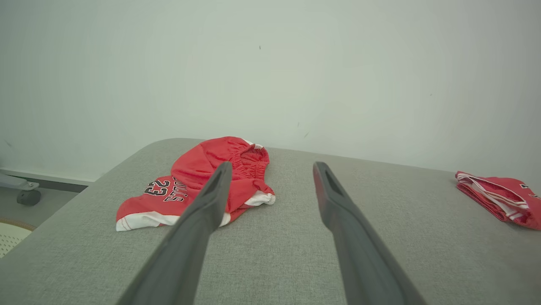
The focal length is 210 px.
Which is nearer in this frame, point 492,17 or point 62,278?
point 62,278

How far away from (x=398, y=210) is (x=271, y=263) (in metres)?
0.251

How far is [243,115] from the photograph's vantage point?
62.3cm

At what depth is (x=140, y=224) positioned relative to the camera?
0.839 ft

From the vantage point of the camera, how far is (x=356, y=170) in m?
0.465

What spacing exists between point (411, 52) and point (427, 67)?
0.071 metres

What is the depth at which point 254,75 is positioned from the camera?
0.574 metres

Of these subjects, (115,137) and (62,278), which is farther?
(115,137)

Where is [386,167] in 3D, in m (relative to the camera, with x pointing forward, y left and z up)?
(0.508, -0.289, -0.013)

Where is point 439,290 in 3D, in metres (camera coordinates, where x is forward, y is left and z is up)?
(0.241, -0.208, -0.159)

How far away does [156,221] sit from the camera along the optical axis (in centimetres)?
25.9

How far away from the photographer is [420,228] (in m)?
0.322

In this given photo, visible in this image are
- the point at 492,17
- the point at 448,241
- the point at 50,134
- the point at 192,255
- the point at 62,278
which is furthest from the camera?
the point at 50,134

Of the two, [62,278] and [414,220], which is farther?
[414,220]

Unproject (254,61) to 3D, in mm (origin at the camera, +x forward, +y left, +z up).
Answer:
(559, 47, 277)

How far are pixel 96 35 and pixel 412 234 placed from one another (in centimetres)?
84.2

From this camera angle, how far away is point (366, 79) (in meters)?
0.586

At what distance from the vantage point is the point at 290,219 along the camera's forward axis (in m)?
0.302

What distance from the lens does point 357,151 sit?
0.688 m

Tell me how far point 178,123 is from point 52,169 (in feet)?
1.698

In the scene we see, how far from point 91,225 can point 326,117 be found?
599 mm

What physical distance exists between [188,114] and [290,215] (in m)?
0.474

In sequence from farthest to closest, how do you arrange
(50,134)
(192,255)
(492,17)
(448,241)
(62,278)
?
(50,134)
(492,17)
(448,241)
(62,278)
(192,255)
